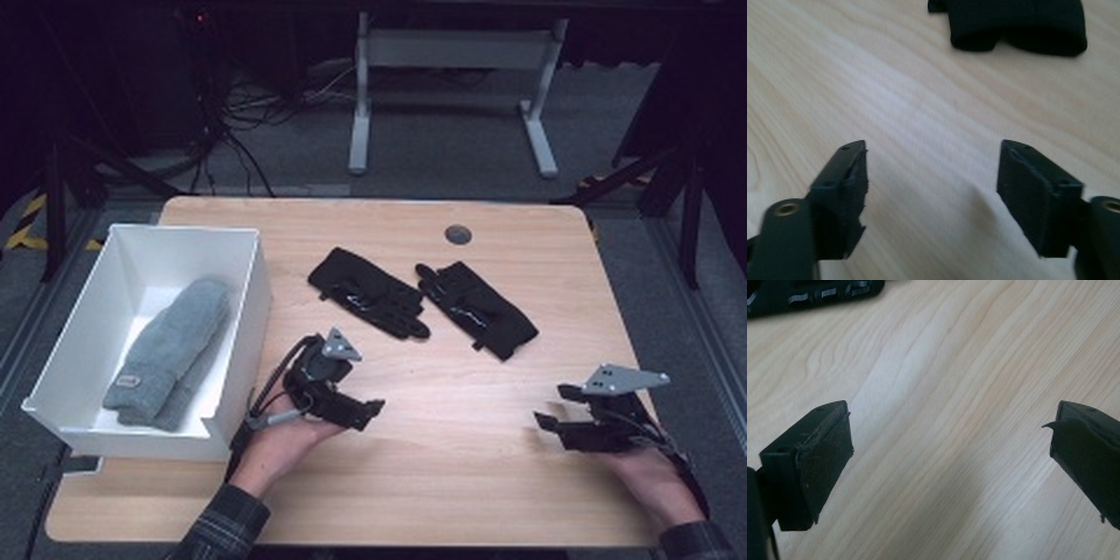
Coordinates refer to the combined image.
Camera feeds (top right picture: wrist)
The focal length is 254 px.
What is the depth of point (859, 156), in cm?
8.5
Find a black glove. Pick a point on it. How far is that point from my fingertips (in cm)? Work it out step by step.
Where the fingertips would meet: at (931, 154), depth ≈ 11.2 cm
Black glove: at (1020, 20), depth ≈ 14.8 cm
Ahead = object depth - fingertip depth = 14.8 - 11.2 = 3.6 cm
Right of the fingertips ≈ 5.5 cm
Down from the fingertips ≈ -7.7 cm
Distance = √(ahead² + right² + down²) = √(3.6² + 5.5² + (-7.7)²) = 10.1 cm
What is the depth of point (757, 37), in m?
0.168
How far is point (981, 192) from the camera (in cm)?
11.9
